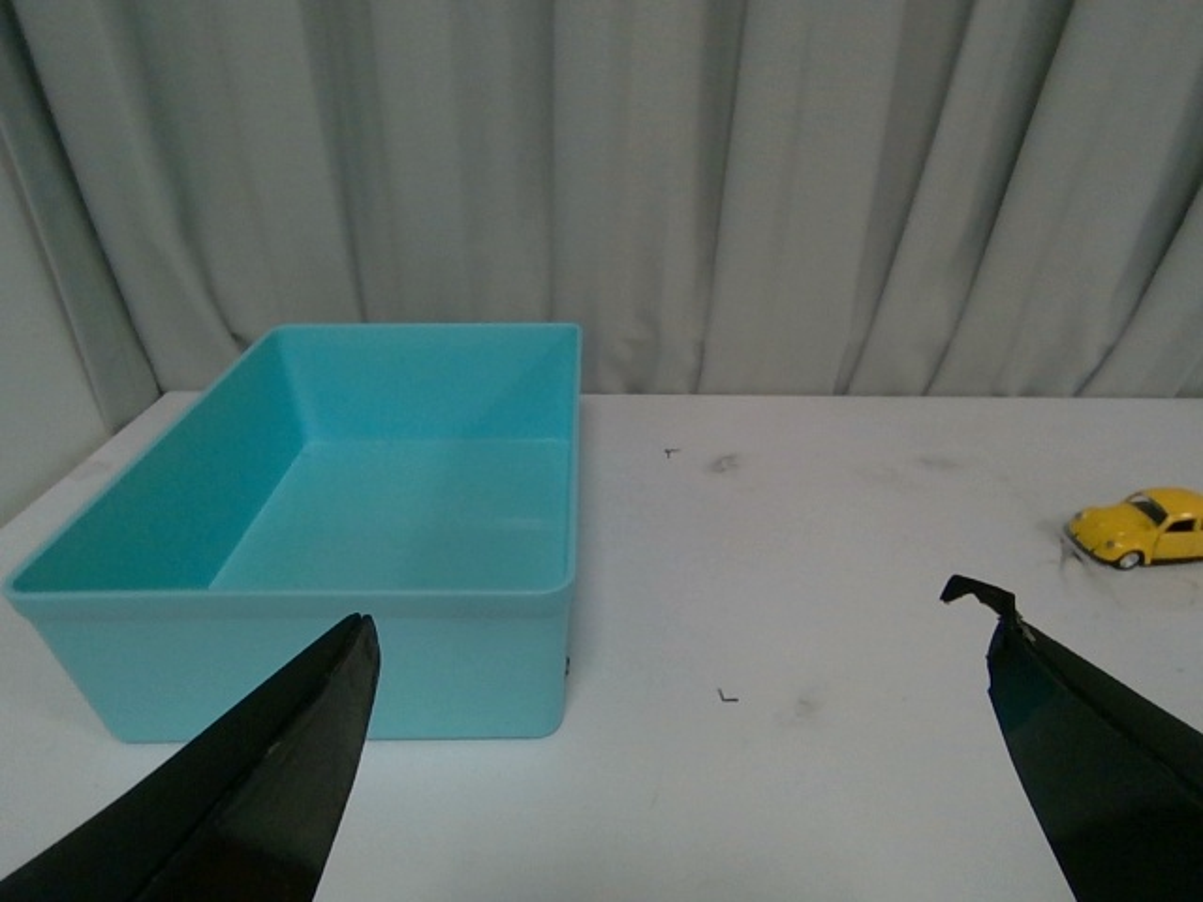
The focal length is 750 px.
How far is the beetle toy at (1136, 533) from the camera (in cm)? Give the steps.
Real size ≈ 4.7 cm
Edge pixels: (1132, 494), (1139, 563)
Apparent size = √((1139 - 1132)² + (563 - 494)²) = 69 px
Depth = focal length · real size / apparent size = 750 · 4.7 / 69 = 51.1 cm
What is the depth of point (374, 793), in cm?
35.8
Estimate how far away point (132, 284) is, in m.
0.626
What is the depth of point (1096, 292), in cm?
63.3
